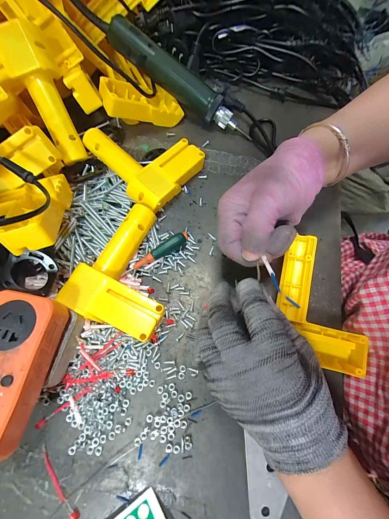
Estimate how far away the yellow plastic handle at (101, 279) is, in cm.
26.9
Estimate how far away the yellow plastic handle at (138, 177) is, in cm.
32.3
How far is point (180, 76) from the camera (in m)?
0.326
